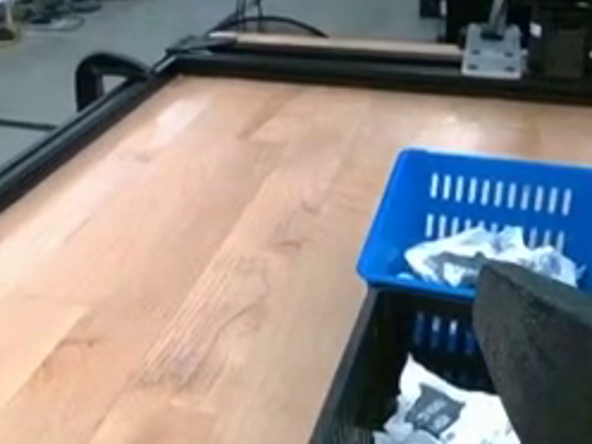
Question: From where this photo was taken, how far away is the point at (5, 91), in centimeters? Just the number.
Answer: 266

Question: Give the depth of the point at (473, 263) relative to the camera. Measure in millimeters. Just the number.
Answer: 416

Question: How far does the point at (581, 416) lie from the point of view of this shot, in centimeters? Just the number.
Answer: 9

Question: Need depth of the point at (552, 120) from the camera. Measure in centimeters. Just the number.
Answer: 70

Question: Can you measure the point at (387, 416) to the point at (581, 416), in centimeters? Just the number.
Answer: 26

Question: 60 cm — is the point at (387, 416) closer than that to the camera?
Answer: yes

